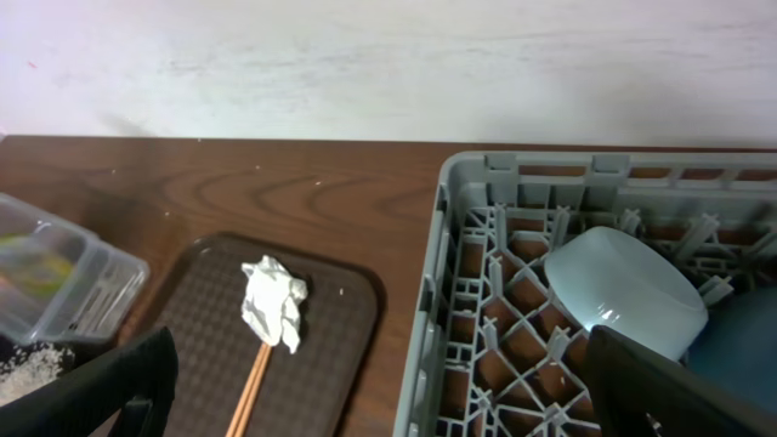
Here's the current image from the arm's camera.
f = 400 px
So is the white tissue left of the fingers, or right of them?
left

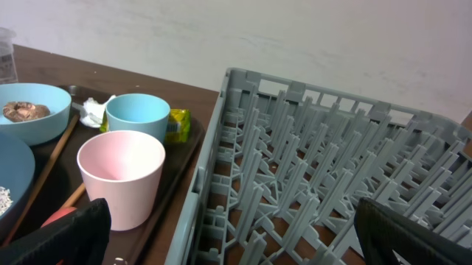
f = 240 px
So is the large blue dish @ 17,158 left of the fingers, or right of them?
left

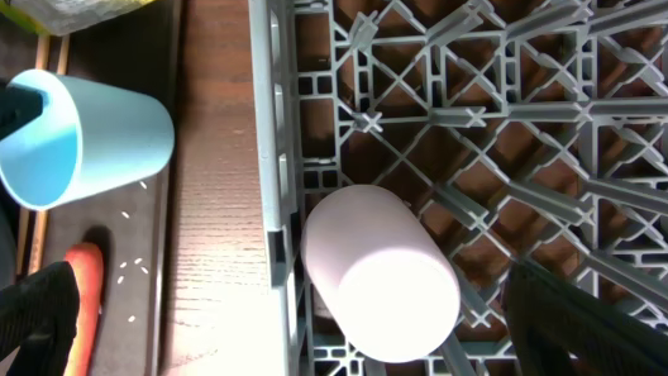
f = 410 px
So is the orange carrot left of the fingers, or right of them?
left

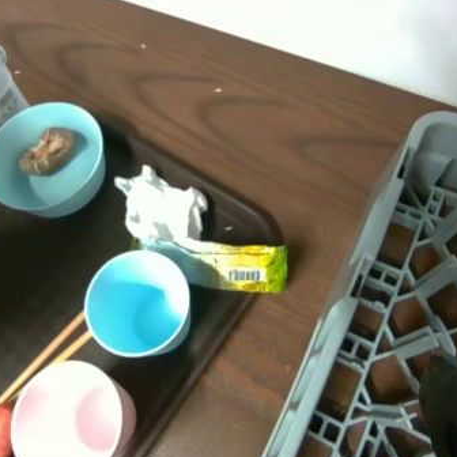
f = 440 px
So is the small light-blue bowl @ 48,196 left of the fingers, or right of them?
left

